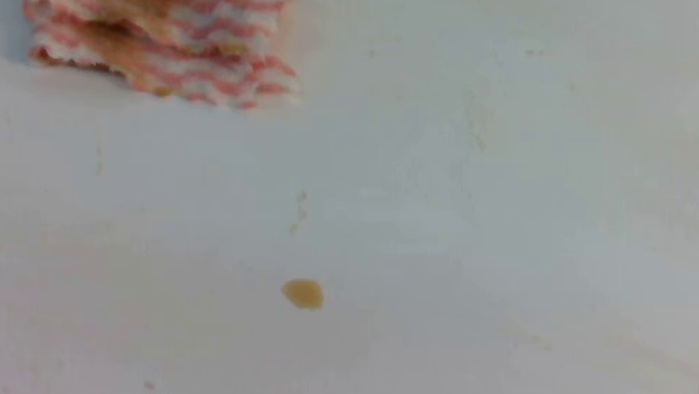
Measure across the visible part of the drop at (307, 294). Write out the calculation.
Real size ≈ 1.4 cm
Edge pixels: (283, 294), (323, 294)
Size in pixels = 323 − 283 = 40 px
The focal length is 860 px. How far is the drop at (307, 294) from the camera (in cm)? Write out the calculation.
Depth = focal length × real size / size in pixels = 860 × 1.4 / 40 = 30.1 cm
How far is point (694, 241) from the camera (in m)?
0.373
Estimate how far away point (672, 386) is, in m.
0.311
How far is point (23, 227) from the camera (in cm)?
30.0
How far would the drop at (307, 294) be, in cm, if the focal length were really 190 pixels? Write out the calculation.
Depth = focal length × real size / size in pixels = 190 × 1.4 / 40 = 6.7 cm
